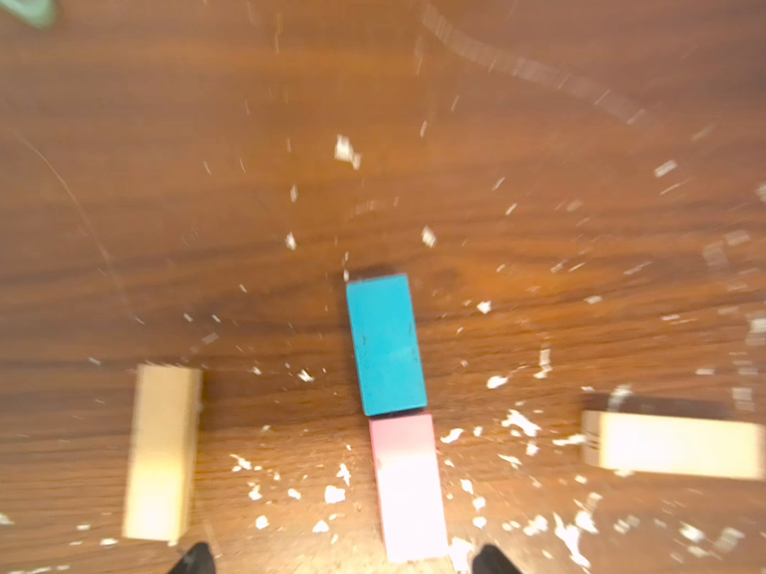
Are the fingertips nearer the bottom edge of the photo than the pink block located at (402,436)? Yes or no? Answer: Yes
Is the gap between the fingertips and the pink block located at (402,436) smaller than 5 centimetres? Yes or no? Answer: No
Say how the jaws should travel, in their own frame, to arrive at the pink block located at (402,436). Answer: Right by 2.9 centimetres, down by 2.7 centimetres, forward by 6.9 centimetres
